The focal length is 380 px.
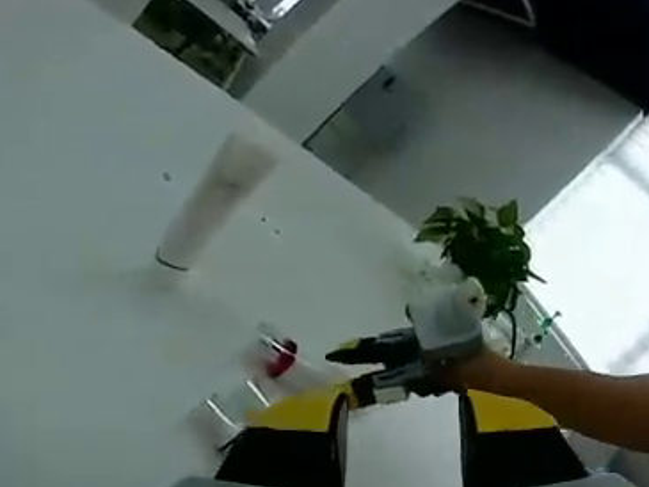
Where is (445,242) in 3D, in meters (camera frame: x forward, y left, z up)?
(1.123, -0.373, 0.001)

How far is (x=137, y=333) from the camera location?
12.25 inches

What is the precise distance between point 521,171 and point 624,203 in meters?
0.816

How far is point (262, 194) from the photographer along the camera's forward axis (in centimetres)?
74.2

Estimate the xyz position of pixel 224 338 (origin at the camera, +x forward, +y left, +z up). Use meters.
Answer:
(0.394, 0.111, -0.103)

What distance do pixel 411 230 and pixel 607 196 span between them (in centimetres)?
155.7

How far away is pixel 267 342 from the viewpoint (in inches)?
16.96

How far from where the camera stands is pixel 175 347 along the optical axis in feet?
1.097

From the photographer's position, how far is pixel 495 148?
8.609 ft

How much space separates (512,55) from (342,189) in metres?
2.621

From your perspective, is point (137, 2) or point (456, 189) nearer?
point (137, 2)

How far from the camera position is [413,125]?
3.180 m

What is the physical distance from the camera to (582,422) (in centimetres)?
25.3

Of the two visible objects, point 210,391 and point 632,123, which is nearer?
point 210,391

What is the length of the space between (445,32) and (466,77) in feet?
2.431

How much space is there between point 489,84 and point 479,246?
2482 mm

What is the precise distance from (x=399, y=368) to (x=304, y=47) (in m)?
2.599

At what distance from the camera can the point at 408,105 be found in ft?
10.779

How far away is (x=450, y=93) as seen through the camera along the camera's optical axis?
3.030 m

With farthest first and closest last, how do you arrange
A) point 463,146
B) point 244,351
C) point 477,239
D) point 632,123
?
point 463,146 > point 632,123 > point 477,239 > point 244,351

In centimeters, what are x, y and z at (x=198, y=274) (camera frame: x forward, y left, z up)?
(43.6, 15.3, -3.8)

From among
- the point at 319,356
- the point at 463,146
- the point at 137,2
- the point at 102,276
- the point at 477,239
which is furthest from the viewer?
the point at 463,146

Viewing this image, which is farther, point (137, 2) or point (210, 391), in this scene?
point (137, 2)
